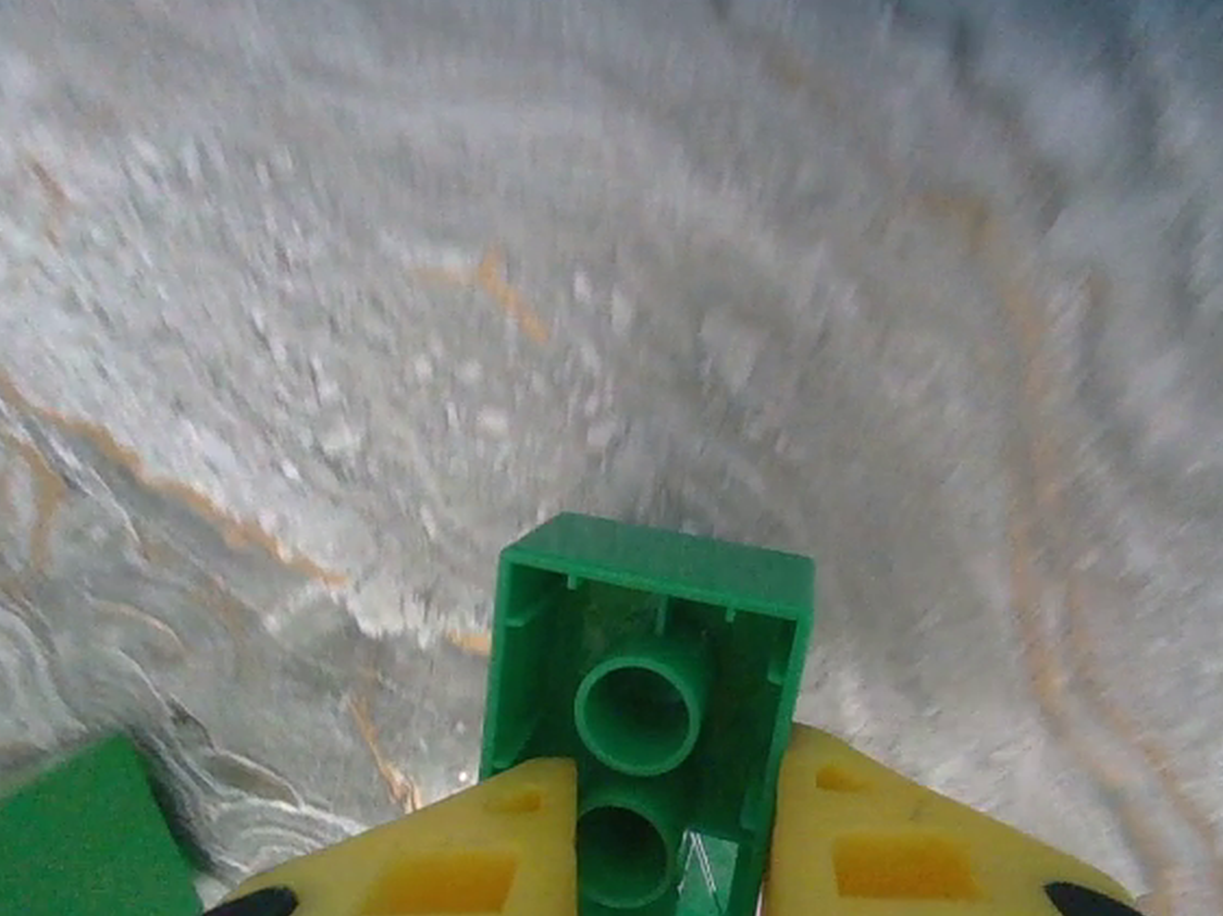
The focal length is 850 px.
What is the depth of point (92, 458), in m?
0.127
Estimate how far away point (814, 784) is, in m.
0.082
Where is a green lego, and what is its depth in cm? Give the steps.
Location: (649, 647)
Edge pixels: (484, 735), (775, 788)
Apparent size = sqrt((775 - 484)**2 + (788 - 735)**2) = 296 px
Real size ~ 3.1 cm
Depth = focal length * real size / apparent size = 850 * 3.1 / 296 = 8.9 cm
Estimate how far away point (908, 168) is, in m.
0.110
